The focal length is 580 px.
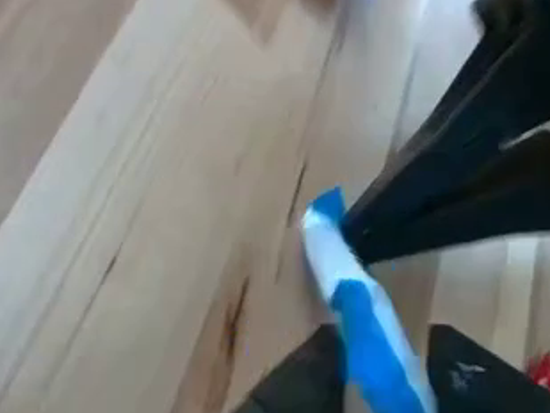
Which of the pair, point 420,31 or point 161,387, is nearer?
point 161,387

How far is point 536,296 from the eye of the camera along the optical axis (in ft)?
0.869

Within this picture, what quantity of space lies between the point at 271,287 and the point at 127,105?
2.03 inches

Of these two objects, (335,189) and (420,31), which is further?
(420,31)

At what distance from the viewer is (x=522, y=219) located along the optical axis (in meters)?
0.140

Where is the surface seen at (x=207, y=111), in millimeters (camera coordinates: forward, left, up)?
(130, 14, 20)

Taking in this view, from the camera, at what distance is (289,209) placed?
14.5 centimetres

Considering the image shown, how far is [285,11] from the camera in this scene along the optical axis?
0.506 ft

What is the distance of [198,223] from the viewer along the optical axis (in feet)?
0.407

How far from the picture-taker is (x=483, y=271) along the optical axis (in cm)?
22.3

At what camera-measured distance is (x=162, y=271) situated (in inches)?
4.57

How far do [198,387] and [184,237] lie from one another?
3.1 centimetres

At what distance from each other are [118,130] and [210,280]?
3.5cm

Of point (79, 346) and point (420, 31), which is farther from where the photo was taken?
point (420, 31)

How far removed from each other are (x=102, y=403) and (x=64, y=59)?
61 millimetres

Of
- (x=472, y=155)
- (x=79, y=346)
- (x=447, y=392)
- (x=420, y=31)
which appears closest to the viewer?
(x=447, y=392)

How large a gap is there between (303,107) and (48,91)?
0.068 metres

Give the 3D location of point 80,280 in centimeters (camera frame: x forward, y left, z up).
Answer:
(10.4, 3.3, -1.3)

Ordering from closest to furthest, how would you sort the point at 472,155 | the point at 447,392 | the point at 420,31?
1. the point at 447,392
2. the point at 472,155
3. the point at 420,31

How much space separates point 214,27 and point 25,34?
4.4 centimetres

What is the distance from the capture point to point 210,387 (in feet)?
0.395

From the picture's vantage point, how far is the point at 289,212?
0.476 ft

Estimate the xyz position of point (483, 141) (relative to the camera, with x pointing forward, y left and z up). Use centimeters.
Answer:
(13.8, -5.1, 1.6)
